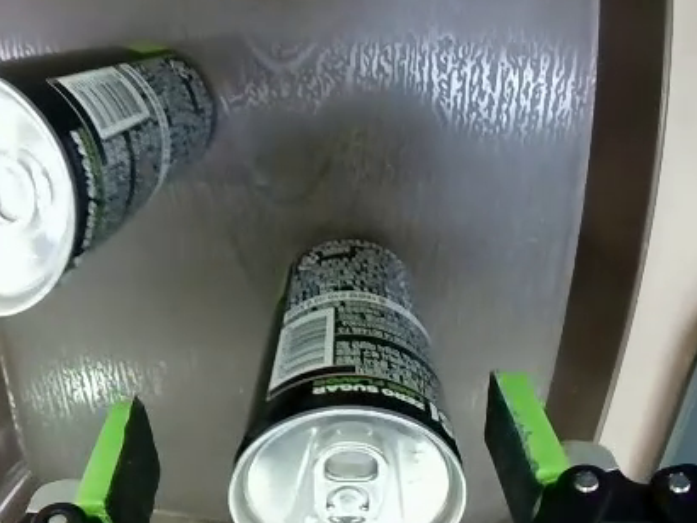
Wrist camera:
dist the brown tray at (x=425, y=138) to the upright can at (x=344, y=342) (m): 0.100
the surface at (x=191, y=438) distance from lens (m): 0.268
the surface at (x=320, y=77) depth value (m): 0.210
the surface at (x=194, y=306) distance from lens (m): 0.243
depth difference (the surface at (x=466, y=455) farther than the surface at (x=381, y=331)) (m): 0.112
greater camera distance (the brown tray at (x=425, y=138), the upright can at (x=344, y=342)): brown tray
